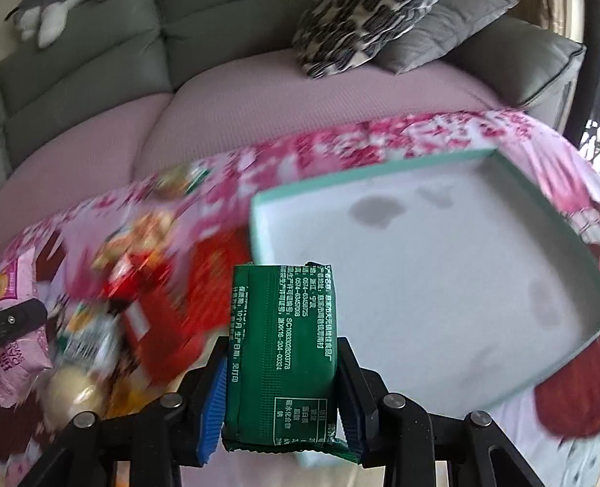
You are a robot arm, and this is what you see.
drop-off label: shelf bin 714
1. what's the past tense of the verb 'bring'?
brought
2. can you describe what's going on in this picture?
a black gripper is holding up a green packet with pale printing on it, above a table with a pink and white flowery cloth. there's a whiteboard-like panel on one side and a jumble of colourful wrapped items on the other. a sofa with cushions sits behind the table.
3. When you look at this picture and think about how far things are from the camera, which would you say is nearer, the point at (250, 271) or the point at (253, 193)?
the point at (250, 271)
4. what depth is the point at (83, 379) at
6.7 inches
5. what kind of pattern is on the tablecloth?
pink and white floral
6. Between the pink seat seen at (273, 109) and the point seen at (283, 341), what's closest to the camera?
the point seen at (283, 341)
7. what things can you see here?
gripper, packets, white panel, tablecloth, sofa, cushions
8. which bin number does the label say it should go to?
bin 714
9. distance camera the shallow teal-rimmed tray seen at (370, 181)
11.3 inches
